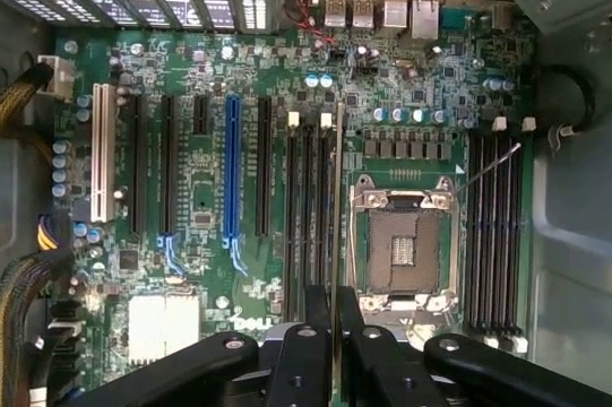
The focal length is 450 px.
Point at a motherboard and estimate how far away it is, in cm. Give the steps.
Location: (234, 172)
Edges: (55, 210), (528, 182)
Apparent span = sqrt((528 - 55)^2 + (210 - 182)^2) = 474 px
Actual span: about 31.9 cm
Depth = focal length * actual span / apparent span = 450 * 31.9 / 474 = 30.3 cm
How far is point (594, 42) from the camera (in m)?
0.252
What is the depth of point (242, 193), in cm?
29.5
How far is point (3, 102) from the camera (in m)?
0.218
